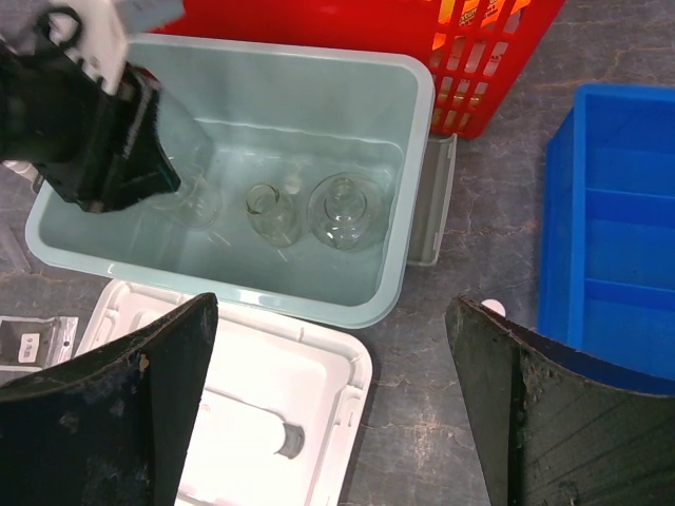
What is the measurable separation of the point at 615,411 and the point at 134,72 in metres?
0.281

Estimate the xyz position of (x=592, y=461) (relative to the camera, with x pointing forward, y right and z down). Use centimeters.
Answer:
(6.8, 4.2, 3.4)

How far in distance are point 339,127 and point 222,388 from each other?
0.283 metres

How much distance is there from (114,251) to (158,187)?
0.105 meters

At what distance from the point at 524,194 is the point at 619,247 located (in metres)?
0.101

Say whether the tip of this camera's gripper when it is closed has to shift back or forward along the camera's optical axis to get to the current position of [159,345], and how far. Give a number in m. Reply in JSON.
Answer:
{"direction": "back", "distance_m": 0.047}

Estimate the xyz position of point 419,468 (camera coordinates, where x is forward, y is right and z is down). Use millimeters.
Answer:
(366, 74, 191)

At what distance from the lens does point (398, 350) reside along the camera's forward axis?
0.397m

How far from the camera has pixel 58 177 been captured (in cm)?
26.6

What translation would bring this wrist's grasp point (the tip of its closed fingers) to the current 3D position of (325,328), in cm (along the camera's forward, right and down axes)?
(25.1, -0.8, 5.4)

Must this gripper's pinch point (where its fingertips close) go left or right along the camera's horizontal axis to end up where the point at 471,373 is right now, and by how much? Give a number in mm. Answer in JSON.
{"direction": "right", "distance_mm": 43}

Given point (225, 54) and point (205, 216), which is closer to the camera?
point (225, 54)

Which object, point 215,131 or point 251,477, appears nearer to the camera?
point 251,477

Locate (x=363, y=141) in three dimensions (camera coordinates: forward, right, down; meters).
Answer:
(0.421, 0.028, -0.115)

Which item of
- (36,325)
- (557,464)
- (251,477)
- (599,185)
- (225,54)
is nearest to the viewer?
(557,464)

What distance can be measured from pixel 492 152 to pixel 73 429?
1.490 ft

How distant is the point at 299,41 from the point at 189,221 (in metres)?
0.224

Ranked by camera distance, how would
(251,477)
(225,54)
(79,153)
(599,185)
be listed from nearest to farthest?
1. (79,153)
2. (225,54)
3. (251,477)
4. (599,185)

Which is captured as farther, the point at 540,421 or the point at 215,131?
the point at 215,131

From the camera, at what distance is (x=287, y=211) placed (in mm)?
389

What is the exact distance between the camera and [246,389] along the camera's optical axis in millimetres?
402

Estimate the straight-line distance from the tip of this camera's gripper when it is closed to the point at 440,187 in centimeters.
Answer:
17.9

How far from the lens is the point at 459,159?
447 millimetres

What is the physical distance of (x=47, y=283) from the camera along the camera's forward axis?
465mm

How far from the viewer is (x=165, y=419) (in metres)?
0.105

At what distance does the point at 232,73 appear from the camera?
0.368m

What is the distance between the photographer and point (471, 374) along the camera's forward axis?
0.410ft
